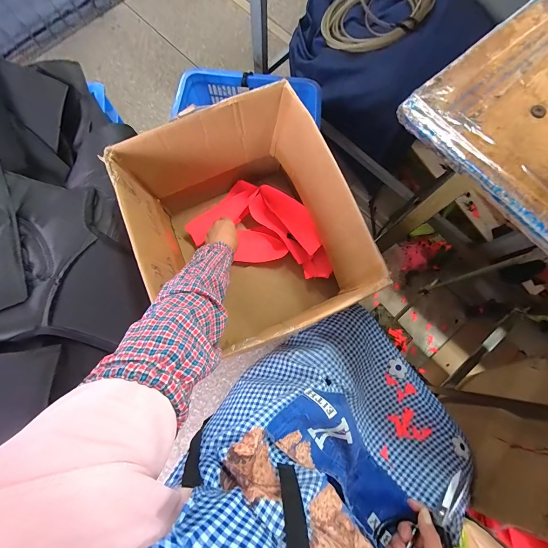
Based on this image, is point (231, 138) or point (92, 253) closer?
point (92, 253)

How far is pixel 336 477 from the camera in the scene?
1.203 ft

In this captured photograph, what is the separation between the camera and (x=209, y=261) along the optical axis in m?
0.452

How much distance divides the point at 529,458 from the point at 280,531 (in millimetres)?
473

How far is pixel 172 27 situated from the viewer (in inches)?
49.25

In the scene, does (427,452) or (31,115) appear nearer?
(427,452)

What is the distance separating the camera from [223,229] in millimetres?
565

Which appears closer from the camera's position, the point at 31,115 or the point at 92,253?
the point at 92,253

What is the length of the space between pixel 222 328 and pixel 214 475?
17.5 centimetres

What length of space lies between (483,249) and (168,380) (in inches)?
36.80

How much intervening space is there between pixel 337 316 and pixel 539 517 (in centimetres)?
38.4

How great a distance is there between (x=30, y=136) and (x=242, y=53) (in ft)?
3.480

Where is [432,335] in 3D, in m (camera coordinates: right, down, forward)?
(0.559, 0.217, 0.963)

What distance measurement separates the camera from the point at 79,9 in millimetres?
1243

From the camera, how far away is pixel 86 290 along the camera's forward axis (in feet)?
1.480

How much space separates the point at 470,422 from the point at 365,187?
82.0cm

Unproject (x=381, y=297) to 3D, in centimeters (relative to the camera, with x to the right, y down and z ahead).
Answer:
(39.2, 8.7, 99.2)

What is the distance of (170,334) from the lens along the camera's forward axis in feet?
0.928

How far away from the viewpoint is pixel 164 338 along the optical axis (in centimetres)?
27.6

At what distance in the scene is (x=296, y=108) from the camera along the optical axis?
0.471 meters

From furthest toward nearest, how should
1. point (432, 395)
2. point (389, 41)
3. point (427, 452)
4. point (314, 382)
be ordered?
point (389, 41), point (432, 395), point (427, 452), point (314, 382)

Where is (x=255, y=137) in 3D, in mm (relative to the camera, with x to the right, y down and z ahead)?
(-39, -285, 567)

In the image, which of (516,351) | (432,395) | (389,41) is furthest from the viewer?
(516,351)
